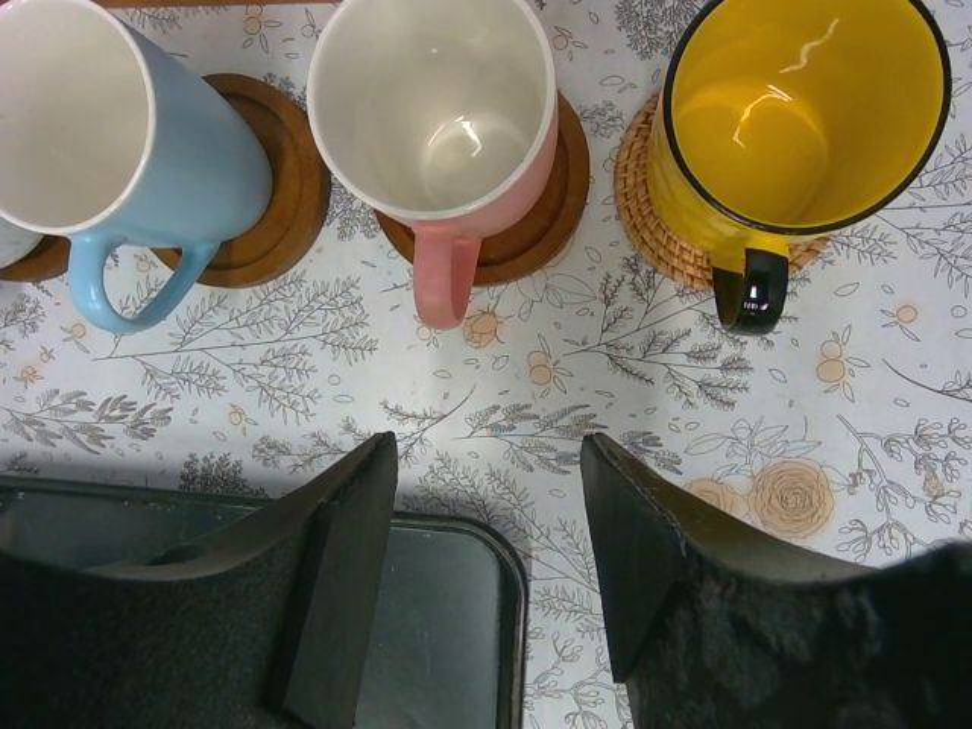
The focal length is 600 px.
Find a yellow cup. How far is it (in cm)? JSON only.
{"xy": [805, 107], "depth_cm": 25.9}
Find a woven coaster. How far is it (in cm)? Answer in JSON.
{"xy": [684, 261], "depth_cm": 28.3}
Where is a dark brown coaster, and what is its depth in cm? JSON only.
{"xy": [511, 254], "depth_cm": 29.0}
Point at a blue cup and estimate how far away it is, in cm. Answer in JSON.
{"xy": [123, 151], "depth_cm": 27.1}
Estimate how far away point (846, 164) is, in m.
0.242
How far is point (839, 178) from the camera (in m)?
0.244
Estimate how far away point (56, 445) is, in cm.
34.4
